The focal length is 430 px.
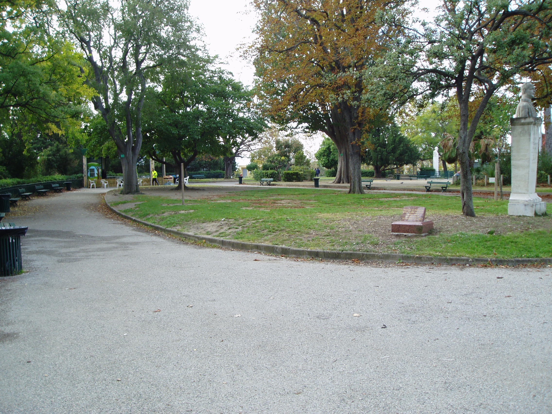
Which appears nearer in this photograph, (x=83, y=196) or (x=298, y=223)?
(x=298, y=223)

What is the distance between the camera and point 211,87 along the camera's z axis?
3155 cm

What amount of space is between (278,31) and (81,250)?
16966 mm

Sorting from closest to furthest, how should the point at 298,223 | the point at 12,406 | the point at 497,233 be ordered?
the point at 12,406
the point at 497,233
the point at 298,223

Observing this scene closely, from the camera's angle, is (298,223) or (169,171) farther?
(169,171)

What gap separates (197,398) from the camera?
3350 millimetres

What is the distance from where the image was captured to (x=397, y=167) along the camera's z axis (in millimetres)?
56531

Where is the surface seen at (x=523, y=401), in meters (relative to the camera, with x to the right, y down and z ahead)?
(1.87, 1.46, 3.21)

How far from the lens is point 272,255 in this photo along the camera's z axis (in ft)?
31.1

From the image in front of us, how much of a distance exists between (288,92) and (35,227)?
14.5m

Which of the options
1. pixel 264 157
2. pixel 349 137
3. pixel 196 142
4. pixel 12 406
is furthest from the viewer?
pixel 264 157

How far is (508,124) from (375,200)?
1161 cm

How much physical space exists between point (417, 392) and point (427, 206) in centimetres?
1367

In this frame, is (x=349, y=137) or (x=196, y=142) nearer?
(x=349, y=137)

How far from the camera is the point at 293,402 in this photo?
10.8 ft

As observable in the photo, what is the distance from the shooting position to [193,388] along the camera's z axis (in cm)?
350

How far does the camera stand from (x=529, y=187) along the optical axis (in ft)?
40.0

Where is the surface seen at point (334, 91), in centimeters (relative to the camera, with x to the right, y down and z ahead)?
(320, -629, 2316)

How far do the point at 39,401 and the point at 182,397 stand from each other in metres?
1.10

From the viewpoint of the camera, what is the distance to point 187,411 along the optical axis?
318 cm

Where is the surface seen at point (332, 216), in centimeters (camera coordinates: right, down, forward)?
(179, 30, 1359)

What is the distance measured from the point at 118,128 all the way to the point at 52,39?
813 centimetres

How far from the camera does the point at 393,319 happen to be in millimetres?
5047
